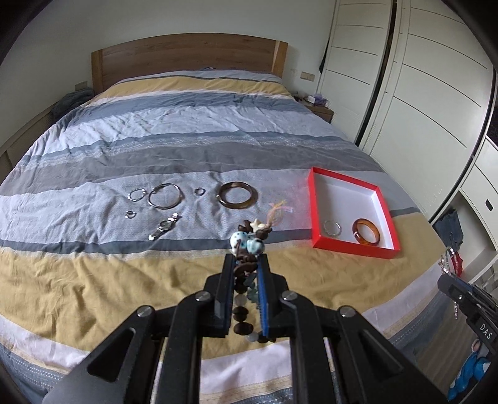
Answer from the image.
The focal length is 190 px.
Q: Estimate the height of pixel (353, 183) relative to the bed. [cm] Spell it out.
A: three centimetres
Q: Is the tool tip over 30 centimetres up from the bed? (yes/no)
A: no
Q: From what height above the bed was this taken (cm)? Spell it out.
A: twenty-six centimetres
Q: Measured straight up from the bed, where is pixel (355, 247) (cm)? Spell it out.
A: two centimetres
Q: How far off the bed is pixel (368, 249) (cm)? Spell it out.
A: two centimetres
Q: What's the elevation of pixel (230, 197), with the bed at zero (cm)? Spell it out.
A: zero centimetres
